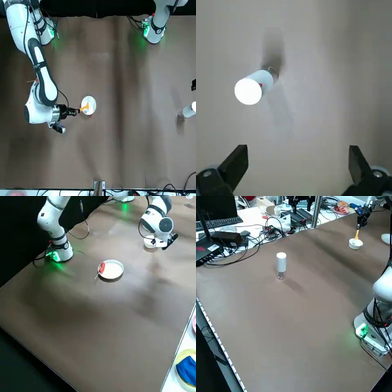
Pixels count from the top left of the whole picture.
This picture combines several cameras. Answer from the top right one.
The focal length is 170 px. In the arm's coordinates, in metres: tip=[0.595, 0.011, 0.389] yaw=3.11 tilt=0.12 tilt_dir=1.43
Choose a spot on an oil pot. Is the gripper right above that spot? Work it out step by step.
Oil pot: pixel (254, 87)
Going straight down, the gripper lands at: (310, 77)
Gap right in the picture ≈ -0.112 m
Gap up in the picture ≈ 0.008 m (as if seen from straight overhead; perspective puts the point's pixel below the landing spot)
Picture right, in the arm's axes = (cos(yaw), sin(yaw)) = (cos(3.11), sin(3.11)) = (-1.000, 0.032)
Picture up, in the arm's axes = (-sin(yaw), cos(yaw)) = (-0.032, -1.000)
Move = gap right × picture right + gap up × picture up = -0.112 × (-1.000, 0.032) + 0.008 × (-0.032, -1.000) = (0.112, -0.012) m
New position = tip + move = (0.595, 0.011) + (0.112, -0.012) = (0.707, -0.001) m
Distance to move = √(0.112² + (-0.012)²) = 0.113 m
Lined up (within 0.02 m)? 0.113 ≥ 0.02, so no
